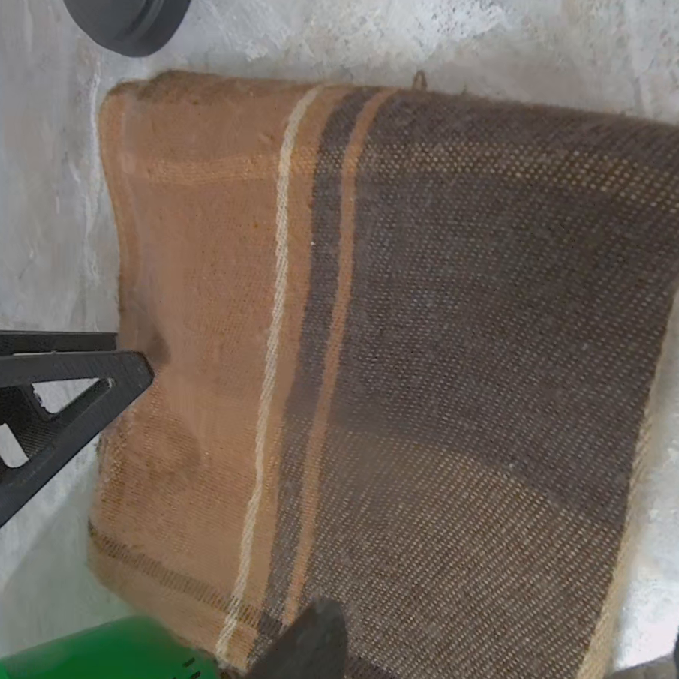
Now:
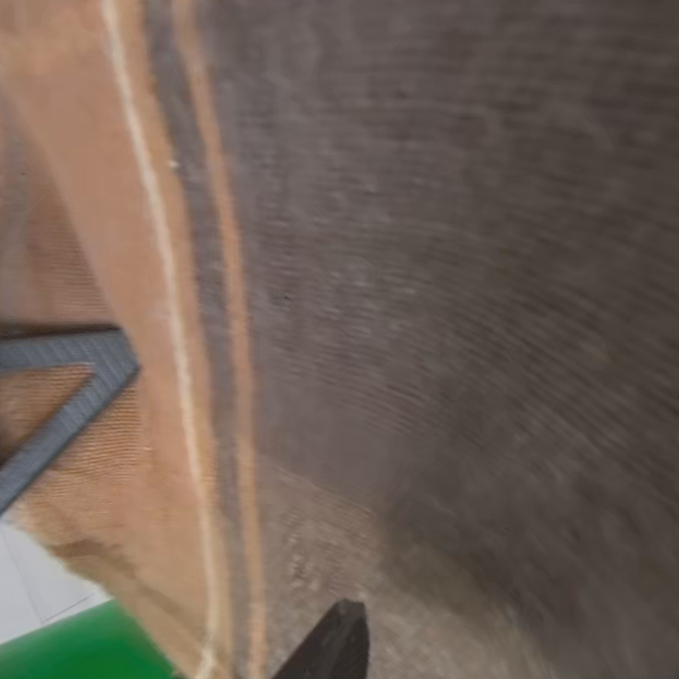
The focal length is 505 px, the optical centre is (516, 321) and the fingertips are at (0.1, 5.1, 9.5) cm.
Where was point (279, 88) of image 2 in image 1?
[404, 212]
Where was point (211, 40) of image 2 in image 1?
[366, 188]
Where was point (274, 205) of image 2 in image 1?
[383, 265]
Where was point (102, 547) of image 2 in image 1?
[127, 549]
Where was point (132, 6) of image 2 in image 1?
[308, 165]
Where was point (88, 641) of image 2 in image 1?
[90, 652]
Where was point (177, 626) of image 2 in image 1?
[198, 605]
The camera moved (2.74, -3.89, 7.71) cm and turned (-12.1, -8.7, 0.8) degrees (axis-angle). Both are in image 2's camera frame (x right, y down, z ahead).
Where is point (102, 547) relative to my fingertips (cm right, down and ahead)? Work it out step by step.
In image 1: (127, 549)
Lens distortion: small
Without the rotation = (127, 549) rotated by (12.1, 8.7, -0.8) degrees = (259, 420)
Disparity in x = 259 - 102 = 157 px
Pixels from centre = 259 - 516 = -257 px
Depth = (focal length · move right - pixels from centre · move ahead) / disparity = (505 · 2.74 - (-257) · 7.71) / 157 = (1383.7 - (-1981.47)) / 157 = 3365.17 / 157 = 21.4 cm
Right of the camera ≈ -17.6 cm
Down from the camera ≈ 8.9 cm
From the fingertips = (right, down, depth) - fingertips = (-17.6, 8.9, 21.4) - (0.1, 5.1, 9.5) = (-17.7, 3.8, 11.9) cm
Between the fingers? no
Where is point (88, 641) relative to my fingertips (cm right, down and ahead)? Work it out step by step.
In image 1: (90, 652)
Lens distortion: small
Without the rotation = (90, 652) rotated by (12.1, 8.7, -0.8) degrees = (243, 497)
Disparity in x = 243 - 88 = 155 px
Pixels from centre = 243 - 516 = -273 px
Depth = (focal length · move right - pixels from centre · move ahead) / disparity = (505 · 2.74 - (-273) · 7.71) / 155 = (1383.7 - (-2104.83)) / 155 = 3488.53 / 155 = 22.5 cm
Right of the camera ≈ -19.2 cm
Down from the camera ≈ 13.3 cm
From the fingertips = (right, down, depth) - fingertips = (-19.2, 13.3, 22.5) - (0.1, 5.1, 9.5) = (-19.3, 8.2, 13.0) cm
Between the fingers? no
